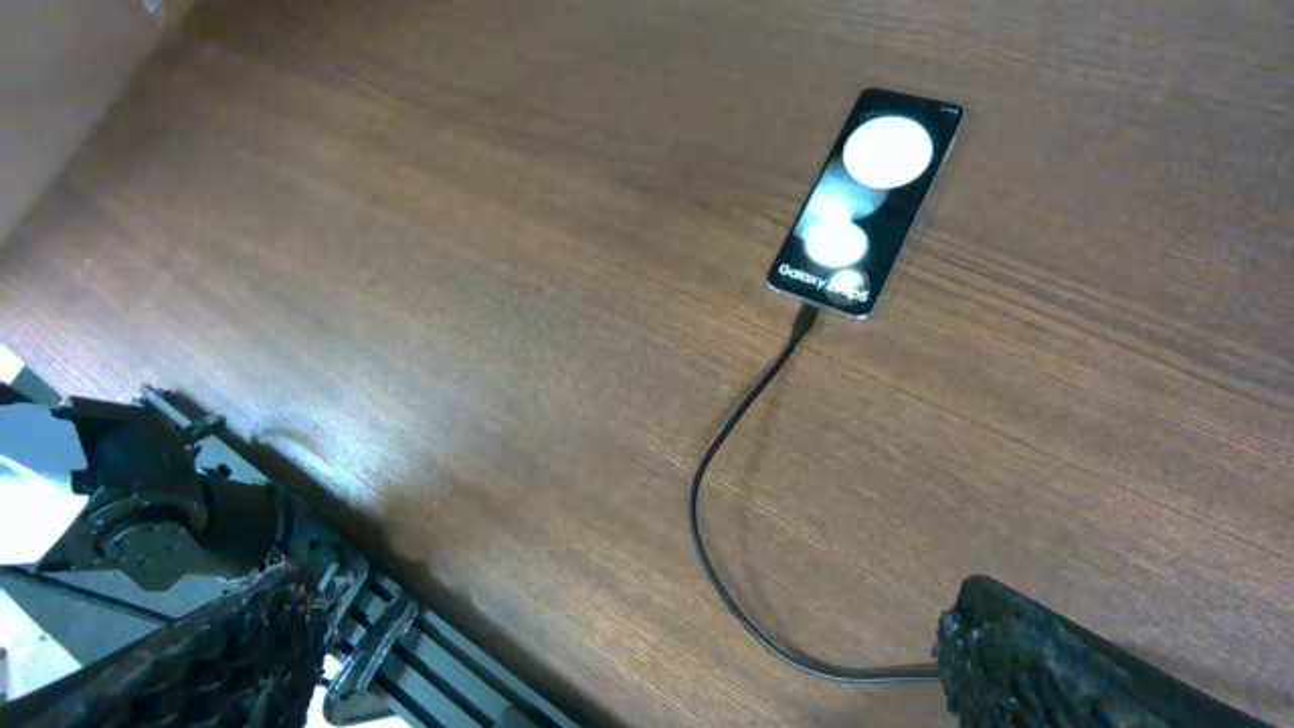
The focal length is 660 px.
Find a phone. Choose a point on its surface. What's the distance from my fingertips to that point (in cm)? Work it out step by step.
Where the fingertips would meet: at (639, 603), depth ≈ 9.5 cm
Phone: at (846, 235), depth ≈ 42.9 cm
Forward = object depth - fingertip depth = 42.9 - 9.5 = 33.4 cm
Right of the fingertips ≈ 13.4 cm
Down from the fingertips ≈ -11.8 cm
Straight-line distance = √(forward² + right² + down²) = √(33.4² + 13.4² + (-11.8)²) = 37.9 cm
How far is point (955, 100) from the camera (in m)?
0.45
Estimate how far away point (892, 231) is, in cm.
42.0
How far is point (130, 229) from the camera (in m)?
0.65
